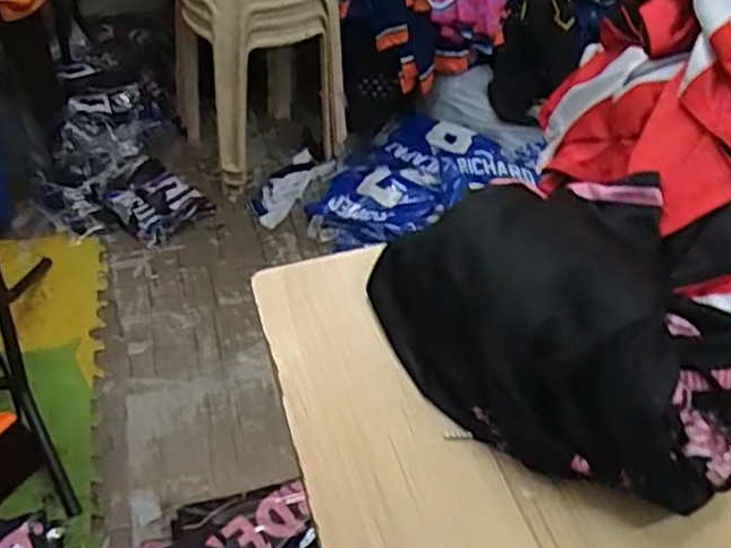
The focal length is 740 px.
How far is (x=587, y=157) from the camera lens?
68.4cm

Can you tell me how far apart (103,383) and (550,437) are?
3.448 feet

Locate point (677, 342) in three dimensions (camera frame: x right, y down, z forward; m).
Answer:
(0.209, 0.046, 0.509)

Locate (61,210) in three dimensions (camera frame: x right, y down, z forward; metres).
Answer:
(-0.701, -0.148, 1.680)

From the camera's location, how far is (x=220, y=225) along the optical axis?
1732 millimetres

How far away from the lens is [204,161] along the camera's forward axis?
72.57 inches

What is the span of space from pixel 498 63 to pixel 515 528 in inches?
60.92

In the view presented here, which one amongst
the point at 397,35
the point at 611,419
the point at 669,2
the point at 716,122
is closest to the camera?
the point at 611,419

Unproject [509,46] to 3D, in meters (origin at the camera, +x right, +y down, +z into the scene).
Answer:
(0.352, -0.558, 1.841)

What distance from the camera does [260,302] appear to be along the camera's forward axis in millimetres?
620

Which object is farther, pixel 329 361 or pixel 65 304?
pixel 65 304

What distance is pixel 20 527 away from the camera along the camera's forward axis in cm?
98.0

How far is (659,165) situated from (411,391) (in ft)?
0.877

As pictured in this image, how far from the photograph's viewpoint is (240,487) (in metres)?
1.220

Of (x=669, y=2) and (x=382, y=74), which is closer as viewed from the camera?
(x=669, y=2)

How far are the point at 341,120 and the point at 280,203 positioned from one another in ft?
0.875

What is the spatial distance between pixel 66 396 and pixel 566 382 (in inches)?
44.73

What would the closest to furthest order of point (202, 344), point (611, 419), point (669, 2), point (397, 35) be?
point (611, 419)
point (669, 2)
point (202, 344)
point (397, 35)

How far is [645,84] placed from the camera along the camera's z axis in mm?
647

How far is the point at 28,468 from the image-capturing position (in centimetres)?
125.2

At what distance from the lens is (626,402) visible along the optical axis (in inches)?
18.50

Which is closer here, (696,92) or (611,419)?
(611,419)

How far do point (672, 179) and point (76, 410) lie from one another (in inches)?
44.99
